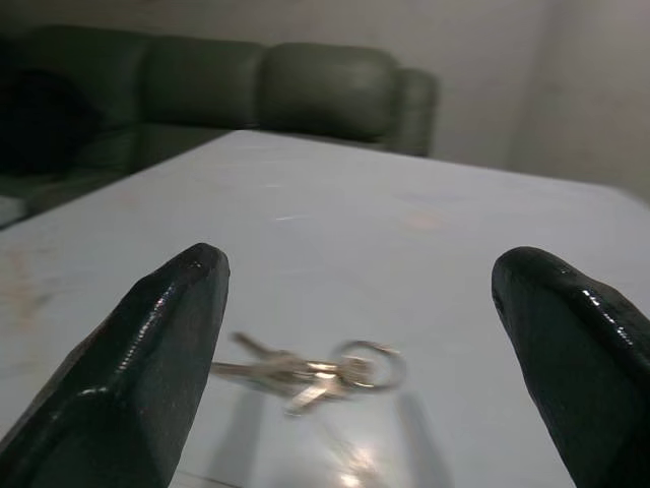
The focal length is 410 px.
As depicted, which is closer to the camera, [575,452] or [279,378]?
[575,452]

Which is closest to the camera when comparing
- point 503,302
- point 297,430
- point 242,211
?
point 503,302

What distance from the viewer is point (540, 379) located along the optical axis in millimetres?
83

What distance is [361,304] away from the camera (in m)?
0.31

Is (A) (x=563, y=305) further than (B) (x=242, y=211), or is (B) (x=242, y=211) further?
(B) (x=242, y=211)

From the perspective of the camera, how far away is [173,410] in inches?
2.74

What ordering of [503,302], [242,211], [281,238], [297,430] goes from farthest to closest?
[242,211] > [281,238] > [297,430] > [503,302]

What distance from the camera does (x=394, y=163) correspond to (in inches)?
34.42

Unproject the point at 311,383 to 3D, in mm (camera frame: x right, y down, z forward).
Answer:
(-9, 80, 234)

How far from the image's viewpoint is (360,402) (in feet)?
0.74

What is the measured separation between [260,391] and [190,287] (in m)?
0.17

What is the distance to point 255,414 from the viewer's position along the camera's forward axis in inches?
8.41

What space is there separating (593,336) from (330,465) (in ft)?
0.52

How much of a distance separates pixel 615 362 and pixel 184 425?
2.87 inches

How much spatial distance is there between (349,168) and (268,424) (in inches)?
26.33

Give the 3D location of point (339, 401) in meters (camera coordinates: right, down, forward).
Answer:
(0.007, 0.087, 0.225)

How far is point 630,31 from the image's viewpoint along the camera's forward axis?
2.875ft

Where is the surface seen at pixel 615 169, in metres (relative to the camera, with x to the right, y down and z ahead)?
(0.604, -0.153, 0.859)

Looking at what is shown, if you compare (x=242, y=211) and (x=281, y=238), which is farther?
(x=242, y=211)

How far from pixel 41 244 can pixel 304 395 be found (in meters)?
0.28

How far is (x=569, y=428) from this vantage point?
0.244 feet

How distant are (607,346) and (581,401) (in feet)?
0.04

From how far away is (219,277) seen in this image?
9.5 centimetres
